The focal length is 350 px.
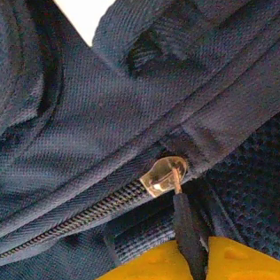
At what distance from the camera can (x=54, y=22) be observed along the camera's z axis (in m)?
0.12

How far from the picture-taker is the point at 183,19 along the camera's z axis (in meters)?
0.10

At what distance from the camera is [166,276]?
7.2 centimetres

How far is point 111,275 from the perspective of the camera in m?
0.07

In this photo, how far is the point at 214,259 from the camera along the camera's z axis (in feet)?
0.25

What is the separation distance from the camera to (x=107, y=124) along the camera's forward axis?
111mm

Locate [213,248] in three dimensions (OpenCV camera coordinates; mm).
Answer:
(17, 26, 82)

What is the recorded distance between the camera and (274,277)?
0.07 m

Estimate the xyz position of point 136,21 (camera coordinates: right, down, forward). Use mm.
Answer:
(-1, -32, 95)

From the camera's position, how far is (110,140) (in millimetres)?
111

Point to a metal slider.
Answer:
(164, 175)
